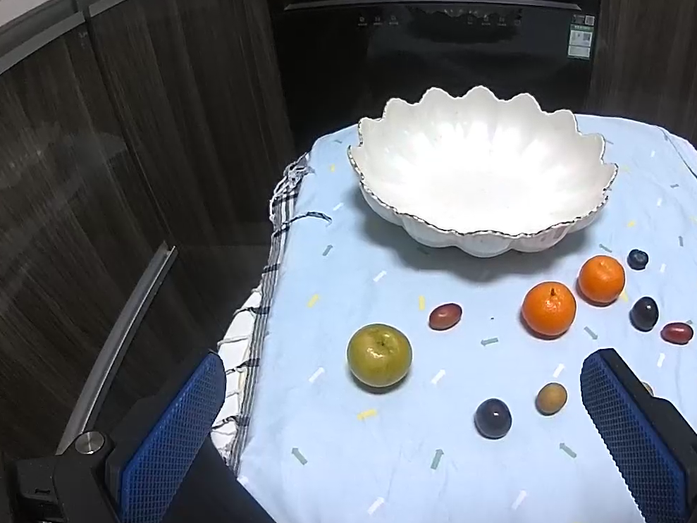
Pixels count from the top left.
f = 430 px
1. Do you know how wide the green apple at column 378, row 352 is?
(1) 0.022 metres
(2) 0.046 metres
2
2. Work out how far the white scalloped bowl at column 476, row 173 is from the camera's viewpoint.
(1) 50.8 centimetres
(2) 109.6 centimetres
1
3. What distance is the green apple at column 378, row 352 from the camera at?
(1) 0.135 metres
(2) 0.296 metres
2
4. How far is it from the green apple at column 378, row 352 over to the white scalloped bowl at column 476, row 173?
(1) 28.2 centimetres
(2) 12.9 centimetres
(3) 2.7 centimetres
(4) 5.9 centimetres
1
